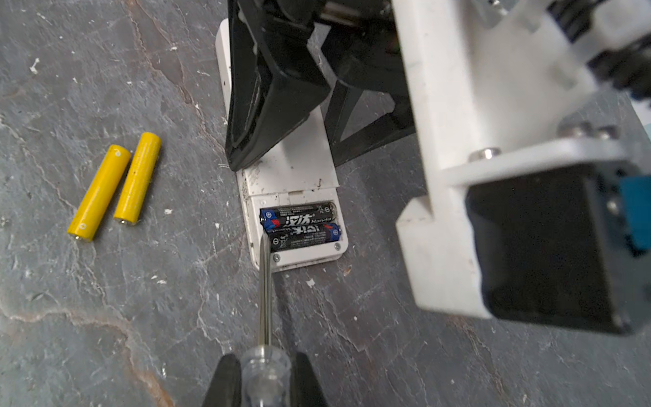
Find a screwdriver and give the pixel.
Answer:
(265, 301)

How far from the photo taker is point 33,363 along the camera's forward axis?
0.373 ft

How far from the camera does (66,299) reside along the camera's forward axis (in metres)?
0.124

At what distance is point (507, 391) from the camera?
0.775 ft

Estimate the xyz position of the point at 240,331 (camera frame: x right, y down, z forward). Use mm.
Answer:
(-43, 58, 159)

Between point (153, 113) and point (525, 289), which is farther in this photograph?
point (153, 113)

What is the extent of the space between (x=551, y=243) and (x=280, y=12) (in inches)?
3.73

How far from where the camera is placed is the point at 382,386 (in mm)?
191

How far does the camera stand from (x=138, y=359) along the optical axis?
0.437 feet

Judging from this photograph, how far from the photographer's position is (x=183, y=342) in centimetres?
14.4

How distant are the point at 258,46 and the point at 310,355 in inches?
5.52

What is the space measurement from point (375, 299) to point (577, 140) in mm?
145

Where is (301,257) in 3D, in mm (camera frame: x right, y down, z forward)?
(-14, 26, 171)

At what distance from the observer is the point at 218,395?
6.8cm

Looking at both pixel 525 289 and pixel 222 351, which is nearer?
pixel 525 289

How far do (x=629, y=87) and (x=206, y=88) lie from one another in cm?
17.2

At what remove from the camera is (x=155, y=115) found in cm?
16.3

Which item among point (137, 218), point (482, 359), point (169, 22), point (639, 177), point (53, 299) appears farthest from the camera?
point (482, 359)
